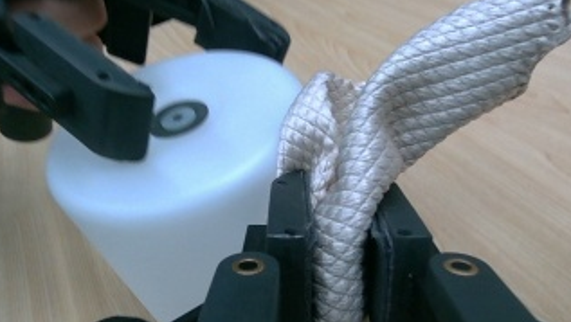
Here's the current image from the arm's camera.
Tell me how far it is between the white cloth seen at (384, 144) and pixel (568, 232).
a. 9 cm
b. 18 cm
Answer: b. 18 cm
Which is closest to the camera between pixel (568, 232) and the white cloth seen at (384, 144)?
a. pixel (568, 232)
b. the white cloth seen at (384, 144)
Answer: b. the white cloth seen at (384, 144)
Less than 15 cm from the camera: is that where pixel (409, 240) is?
a. Yes
b. No
Answer: a. Yes
Based on this photo, what's the distance between pixel (409, 240) and pixel (429, 178)?
a. 72 cm
b. 142 cm
c. 37 cm
d. 19 cm
Answer: d. 19 cm
Quick one: pixel (429, 178) or pixel (9, 137), which is farther out from the camera?
a. pixel (429, 178)
b. pixel (9, 137)
Answer: a. pixel (429, 178)
At what distance from the camera does pixel (0, 49) appear?
a. 10 cm
b. 17 cm
Answer: a. 10 cm
whether pixel (494, 189) is farther from the viewer than pixel (530, 38)
a. No
b. Yes
Answer: b. Yes
